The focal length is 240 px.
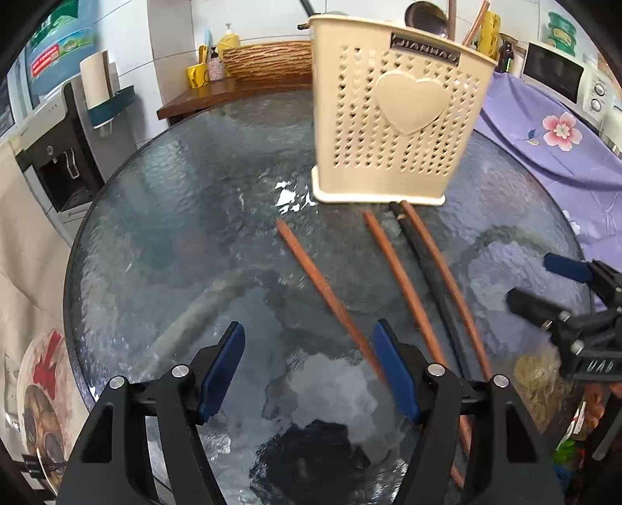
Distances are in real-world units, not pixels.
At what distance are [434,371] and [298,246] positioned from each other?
0.411 feet

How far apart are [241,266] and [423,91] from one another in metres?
0.182

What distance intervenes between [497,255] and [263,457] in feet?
0.796

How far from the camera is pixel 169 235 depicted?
18.7 centimetres

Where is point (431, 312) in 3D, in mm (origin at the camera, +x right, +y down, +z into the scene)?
(81, 35, 142)

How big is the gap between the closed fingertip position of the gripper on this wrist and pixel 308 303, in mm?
20

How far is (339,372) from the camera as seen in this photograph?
123 mm

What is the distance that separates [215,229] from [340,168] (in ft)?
0.379

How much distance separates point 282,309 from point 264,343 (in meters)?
0.025

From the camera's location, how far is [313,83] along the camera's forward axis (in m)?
0.137

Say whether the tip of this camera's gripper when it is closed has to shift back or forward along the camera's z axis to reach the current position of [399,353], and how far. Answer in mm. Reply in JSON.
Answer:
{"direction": "back", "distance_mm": 45}

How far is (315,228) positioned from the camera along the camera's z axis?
189 mm

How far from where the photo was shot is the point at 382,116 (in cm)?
14.1

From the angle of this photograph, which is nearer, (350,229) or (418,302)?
(418,302)

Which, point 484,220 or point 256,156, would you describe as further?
point 256,156

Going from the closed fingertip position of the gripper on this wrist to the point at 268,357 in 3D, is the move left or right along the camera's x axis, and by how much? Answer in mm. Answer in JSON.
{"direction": "left", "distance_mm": 24}

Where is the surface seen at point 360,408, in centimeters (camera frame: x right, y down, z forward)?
(2.7, 8.0, 10.9)

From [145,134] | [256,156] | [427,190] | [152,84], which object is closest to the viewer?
[427,190]

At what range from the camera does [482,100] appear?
0.379ft

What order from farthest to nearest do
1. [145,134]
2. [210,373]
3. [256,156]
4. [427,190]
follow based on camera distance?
[145,134], [256,156], [427,190], [210,373]

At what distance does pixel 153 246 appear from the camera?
7.03 inches

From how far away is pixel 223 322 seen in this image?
0.459 feet

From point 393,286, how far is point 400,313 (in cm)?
2.0

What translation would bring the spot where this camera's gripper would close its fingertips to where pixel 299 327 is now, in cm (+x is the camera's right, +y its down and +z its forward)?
(-0.6, 0.5, 0.9)

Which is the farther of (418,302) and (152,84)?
(152,84)

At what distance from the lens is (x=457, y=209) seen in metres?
0.210

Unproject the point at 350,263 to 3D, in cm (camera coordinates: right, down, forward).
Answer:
(2.9, 0.2, 16.8)
